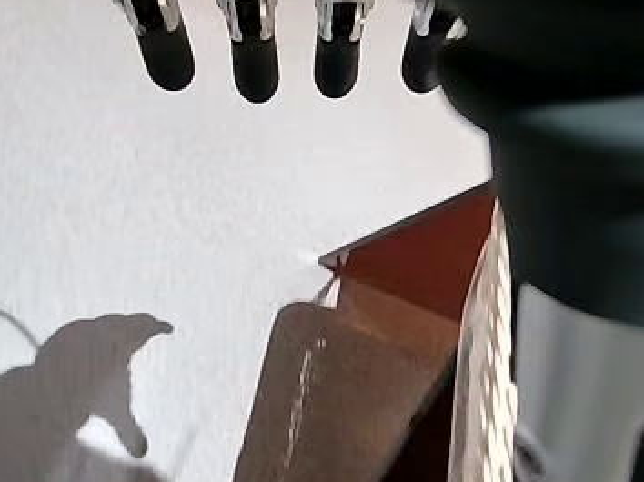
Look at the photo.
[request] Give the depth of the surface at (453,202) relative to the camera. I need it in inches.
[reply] About 18.3 in from the camera.
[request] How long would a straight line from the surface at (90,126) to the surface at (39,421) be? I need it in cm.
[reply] Straight line: 30.2 cm.
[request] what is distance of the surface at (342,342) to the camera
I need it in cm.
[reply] It's 64.5 cm away.
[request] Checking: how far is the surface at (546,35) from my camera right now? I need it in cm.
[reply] 5.6 cm or so.
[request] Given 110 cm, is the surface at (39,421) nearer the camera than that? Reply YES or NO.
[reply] YES
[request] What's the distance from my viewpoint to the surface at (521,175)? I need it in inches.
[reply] About 2.6 in.
